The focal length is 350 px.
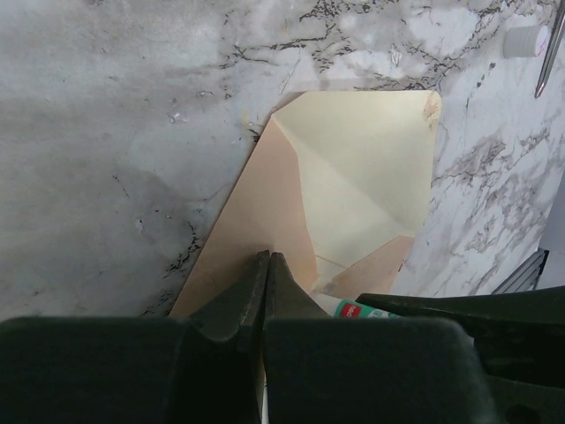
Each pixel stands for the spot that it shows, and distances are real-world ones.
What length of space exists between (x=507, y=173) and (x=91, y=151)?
1.232 feet

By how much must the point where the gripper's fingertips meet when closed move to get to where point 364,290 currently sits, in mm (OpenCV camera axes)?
(57, 28, 72)

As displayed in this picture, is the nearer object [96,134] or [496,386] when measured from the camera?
[96,134]

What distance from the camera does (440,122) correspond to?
221 millimetres

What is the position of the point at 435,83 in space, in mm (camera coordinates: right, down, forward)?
(89, -79, 203)

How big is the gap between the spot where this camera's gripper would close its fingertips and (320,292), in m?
0.05

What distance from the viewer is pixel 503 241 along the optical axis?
419 millimetres

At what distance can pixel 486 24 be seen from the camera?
8.73 inches

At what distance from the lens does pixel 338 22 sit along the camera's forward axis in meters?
0.14

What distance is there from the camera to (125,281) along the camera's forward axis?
0.12 meters

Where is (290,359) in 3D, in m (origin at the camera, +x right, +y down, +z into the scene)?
(0.000, 0.013, 0.032)

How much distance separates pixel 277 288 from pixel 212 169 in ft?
0.16

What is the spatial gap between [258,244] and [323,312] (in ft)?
0.23

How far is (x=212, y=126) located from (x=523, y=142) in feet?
1.17

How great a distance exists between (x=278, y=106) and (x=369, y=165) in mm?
70

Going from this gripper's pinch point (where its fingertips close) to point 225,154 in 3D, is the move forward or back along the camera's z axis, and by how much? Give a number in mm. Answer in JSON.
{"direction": "back", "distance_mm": 25}

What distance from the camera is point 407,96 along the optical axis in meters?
0.19

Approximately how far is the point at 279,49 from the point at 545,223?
0.60 m

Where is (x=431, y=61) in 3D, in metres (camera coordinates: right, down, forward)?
(0.082, -0.087, 0.193)

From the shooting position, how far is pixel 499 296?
0.14 meters

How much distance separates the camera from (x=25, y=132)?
3.35 inches

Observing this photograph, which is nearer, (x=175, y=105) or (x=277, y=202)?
(x=175, y=105)

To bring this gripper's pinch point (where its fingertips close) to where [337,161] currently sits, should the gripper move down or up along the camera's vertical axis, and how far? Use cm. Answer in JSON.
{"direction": "up", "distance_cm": 4.5}

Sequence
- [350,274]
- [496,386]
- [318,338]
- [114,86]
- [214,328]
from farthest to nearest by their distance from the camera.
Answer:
[350,274]
[496,386]
[114,86]
[214,328]
[318,338]

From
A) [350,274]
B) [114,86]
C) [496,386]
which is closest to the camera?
[114,86]

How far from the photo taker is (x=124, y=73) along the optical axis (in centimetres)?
9.5

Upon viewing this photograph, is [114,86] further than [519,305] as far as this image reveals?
No
